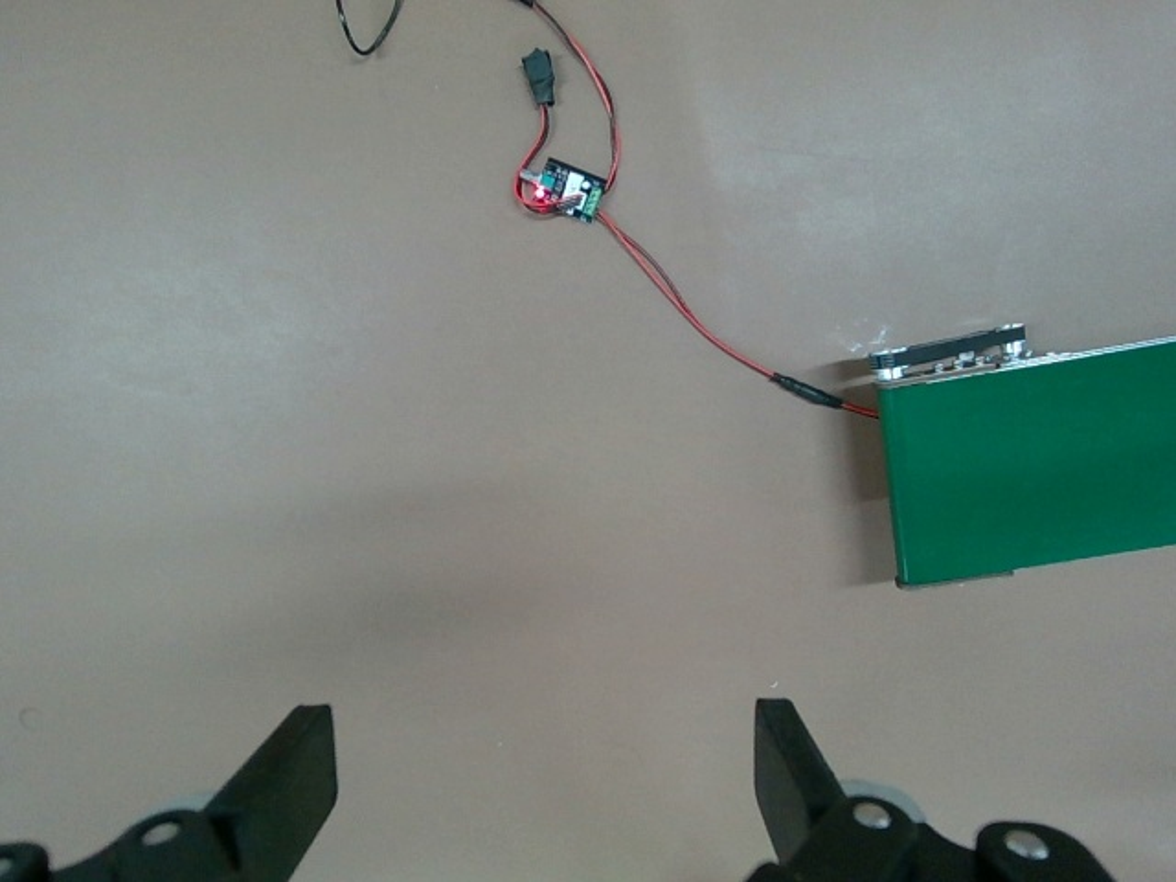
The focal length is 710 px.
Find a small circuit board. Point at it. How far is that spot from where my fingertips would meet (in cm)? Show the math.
Where the fingertips would meet: pixel (549, 718), depth ≈ 16.4 cm
Small circuit board: pixel (565, 182), depth ≈ 54.5 cm
Forward = object depth - fingertip depth = 54.5 - 16.4 = 38.1 cm
Right of the fingertips ≈ -1.2 cm
Down from the fingertips ≈ -26.6 cm
Distance = sqrt(forward^2 + right^2 + down^2) = sqrt(38.1^2 + (-1.2)^2 + (-26.6)^2) = 46.5 cm
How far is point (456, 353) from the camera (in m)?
0.58
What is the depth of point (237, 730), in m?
0.65
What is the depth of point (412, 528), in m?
0.61
